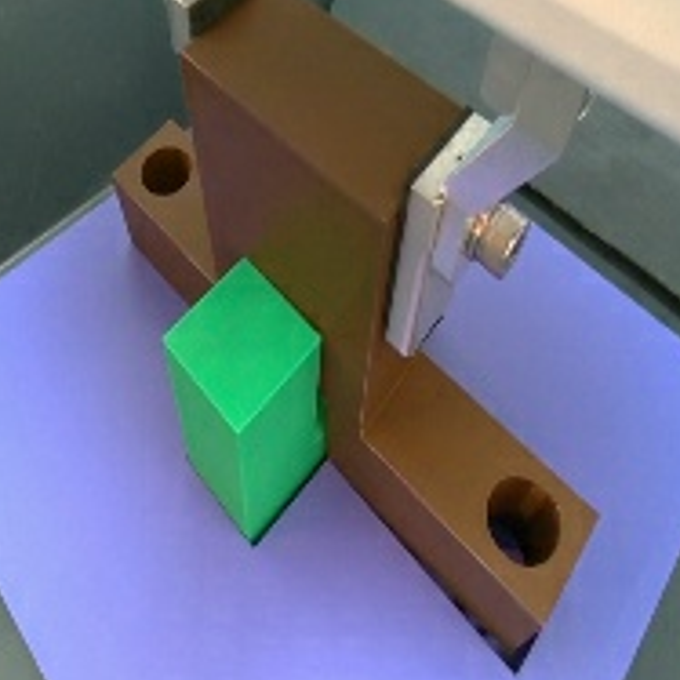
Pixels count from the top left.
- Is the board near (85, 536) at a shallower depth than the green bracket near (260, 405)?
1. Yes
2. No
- 2
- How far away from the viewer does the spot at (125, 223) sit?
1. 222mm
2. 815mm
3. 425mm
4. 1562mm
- 1
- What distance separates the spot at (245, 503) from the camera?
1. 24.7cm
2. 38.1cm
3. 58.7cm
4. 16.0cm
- 4
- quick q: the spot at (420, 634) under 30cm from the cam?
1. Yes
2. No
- 1
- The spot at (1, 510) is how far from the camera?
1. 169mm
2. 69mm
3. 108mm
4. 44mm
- 1
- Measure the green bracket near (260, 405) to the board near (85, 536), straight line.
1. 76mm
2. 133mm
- 1
